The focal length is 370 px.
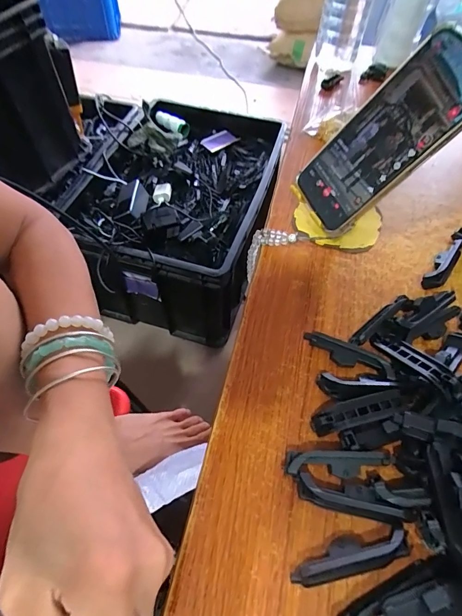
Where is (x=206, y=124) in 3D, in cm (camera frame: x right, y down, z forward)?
(-7.4, -54.6, 110.2)

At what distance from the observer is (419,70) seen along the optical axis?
306 mm

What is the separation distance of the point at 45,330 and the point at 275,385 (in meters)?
0.172

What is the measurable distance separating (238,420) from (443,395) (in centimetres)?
14.8

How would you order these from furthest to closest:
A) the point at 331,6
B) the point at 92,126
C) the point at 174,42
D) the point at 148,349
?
the point at 174,42 → the point at 92,126 → the point at 148,349 → the point at 331,6

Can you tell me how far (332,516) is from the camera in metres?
0.245

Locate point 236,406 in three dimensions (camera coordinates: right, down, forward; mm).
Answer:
(4, 76, 285)

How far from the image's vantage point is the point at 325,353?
0.312m

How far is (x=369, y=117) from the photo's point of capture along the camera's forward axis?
0.324 m

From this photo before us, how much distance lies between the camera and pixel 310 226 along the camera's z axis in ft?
1.297

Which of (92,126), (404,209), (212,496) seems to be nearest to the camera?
(212,496)

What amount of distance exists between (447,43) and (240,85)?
1.784 meters

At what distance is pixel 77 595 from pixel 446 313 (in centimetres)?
32.2

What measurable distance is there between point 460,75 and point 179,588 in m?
0.415

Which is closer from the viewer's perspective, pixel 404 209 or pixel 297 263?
pixel 297 263

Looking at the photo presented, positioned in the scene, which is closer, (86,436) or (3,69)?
(86,436)

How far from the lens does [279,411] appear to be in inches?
11.19

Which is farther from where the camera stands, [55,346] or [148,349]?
[148,349]

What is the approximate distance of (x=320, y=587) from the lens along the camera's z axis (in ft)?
0.728

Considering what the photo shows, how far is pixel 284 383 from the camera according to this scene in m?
0.298

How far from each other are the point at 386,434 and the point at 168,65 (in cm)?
219.7

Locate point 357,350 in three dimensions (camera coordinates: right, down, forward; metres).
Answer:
(0.101, 0.034, 0.295)

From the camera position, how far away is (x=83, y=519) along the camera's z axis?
0.510ft
